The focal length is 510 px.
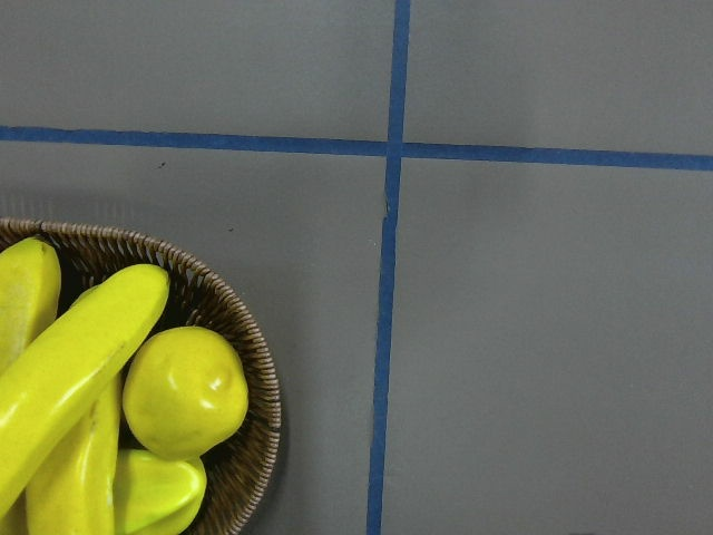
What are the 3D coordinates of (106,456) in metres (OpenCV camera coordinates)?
(-0.134, 0.101, 0.274)

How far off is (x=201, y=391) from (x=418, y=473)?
0.167m

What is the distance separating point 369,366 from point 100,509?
177 mm

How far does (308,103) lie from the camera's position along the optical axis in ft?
1.145

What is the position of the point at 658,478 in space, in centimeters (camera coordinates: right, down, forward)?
(20.9, 14.8, 35.6)

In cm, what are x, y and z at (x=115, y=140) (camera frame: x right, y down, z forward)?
(-16.7, -8.6, 35.5)

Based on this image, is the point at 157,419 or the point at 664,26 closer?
the point at 157,419

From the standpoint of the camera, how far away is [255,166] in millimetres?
352

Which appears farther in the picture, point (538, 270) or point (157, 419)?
point (538, 270)

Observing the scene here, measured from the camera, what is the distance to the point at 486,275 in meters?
0.352

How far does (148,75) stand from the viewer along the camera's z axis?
0.351 metres

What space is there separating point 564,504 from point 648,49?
0.313 meters

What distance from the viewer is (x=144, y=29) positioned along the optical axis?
0.350 meters

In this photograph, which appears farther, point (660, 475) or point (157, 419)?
point (660, 475)

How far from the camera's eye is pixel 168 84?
351mm

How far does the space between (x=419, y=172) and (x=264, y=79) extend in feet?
0.401

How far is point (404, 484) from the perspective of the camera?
0.361 m

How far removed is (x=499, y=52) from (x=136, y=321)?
28.2 centimetres

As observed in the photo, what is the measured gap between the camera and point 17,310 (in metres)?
0.278

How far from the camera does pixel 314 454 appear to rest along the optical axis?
0.361m

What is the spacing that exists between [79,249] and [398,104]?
0.745 ft
